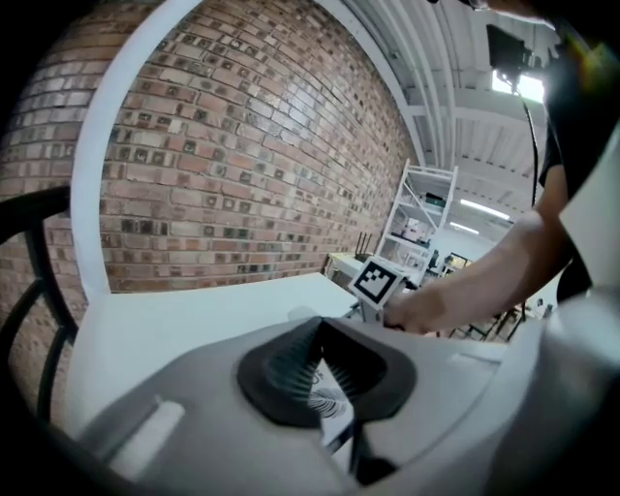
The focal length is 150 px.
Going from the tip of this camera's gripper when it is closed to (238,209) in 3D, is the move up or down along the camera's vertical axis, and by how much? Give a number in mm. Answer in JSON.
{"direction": "up", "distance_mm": 209}

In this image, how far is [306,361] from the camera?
82 mm

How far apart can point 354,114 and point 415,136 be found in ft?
5.101

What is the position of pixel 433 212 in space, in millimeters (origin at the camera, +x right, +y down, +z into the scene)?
(1292, -359, 1287)

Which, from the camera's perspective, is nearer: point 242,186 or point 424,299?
point 424,299

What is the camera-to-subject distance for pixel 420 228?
1.984 m

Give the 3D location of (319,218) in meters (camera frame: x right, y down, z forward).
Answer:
(0.036, -0.175, 0.910)

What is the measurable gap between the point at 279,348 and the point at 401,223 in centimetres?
251.3

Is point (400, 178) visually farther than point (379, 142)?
Yes

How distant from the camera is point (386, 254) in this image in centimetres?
204.8

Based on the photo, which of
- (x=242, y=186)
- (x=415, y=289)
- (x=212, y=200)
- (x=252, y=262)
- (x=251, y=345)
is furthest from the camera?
(x=252, y=262)

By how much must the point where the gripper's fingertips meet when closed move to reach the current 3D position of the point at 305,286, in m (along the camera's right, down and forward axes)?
(-0.039, 0.104, 0.444)

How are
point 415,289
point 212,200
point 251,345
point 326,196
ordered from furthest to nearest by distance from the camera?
1. point 326,196
2. point 212,200
3. point 415,289
4. point 251,345

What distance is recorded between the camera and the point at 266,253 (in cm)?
74.7

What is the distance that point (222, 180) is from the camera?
0.486 m

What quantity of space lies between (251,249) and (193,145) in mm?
503

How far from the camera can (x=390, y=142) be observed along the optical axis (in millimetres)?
1168

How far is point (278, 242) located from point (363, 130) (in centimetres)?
101.5

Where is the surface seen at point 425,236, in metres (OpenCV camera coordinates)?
(1.713, -0.138, 1.899)

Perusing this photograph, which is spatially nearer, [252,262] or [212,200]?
[212,200]

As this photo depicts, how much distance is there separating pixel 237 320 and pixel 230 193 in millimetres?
479

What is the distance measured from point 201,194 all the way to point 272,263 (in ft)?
1.625

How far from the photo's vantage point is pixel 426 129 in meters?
1.595

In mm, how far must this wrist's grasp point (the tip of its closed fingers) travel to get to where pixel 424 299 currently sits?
157

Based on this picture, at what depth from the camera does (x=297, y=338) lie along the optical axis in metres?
0.076

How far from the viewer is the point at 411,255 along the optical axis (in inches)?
85.80

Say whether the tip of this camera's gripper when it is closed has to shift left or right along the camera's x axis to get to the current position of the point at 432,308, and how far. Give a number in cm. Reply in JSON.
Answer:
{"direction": "right", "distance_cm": 15.2}
